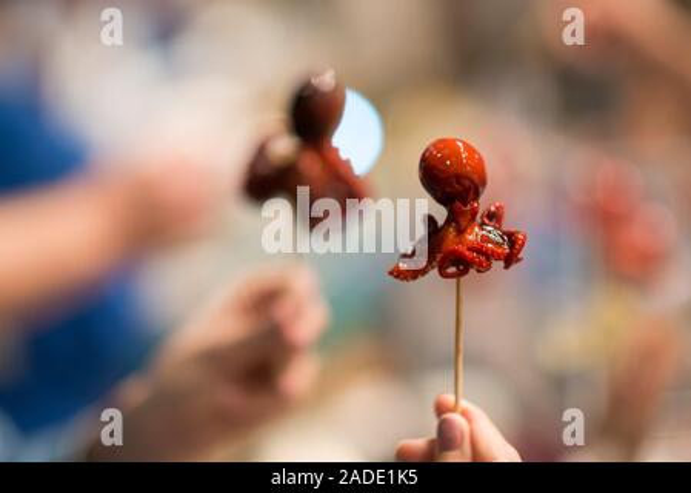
* **the wooden skewer at pixel 459,347 camera depth:** 55.8 cm
* **the surface at 370,26 camera depth:** 78.7 cm
* **the surface at 333,327 camera depth:** 78.3 cm
